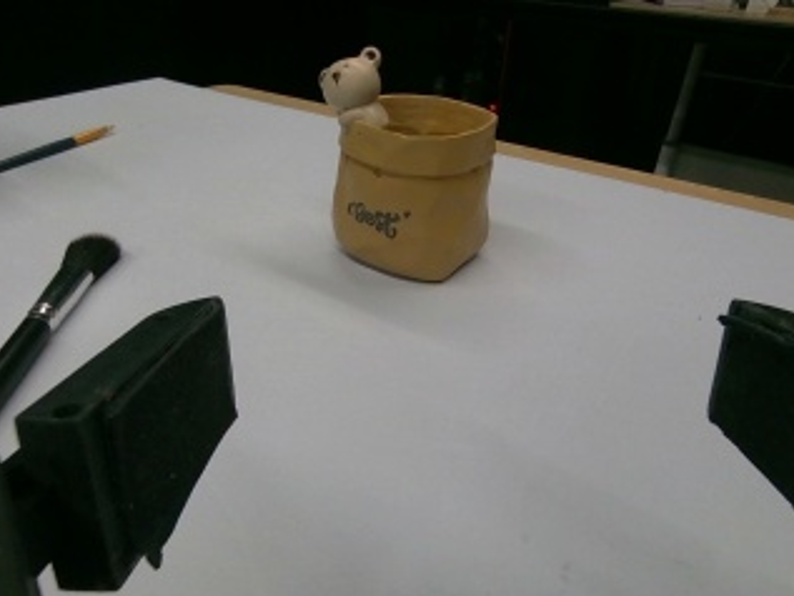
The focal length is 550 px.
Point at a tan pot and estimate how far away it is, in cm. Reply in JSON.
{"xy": [409, 214], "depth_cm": 26.3}
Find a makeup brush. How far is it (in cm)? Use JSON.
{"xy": [93, 254], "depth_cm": 27.6}
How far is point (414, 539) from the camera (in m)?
0.163
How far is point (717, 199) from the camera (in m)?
0.448
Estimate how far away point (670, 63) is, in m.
1.453
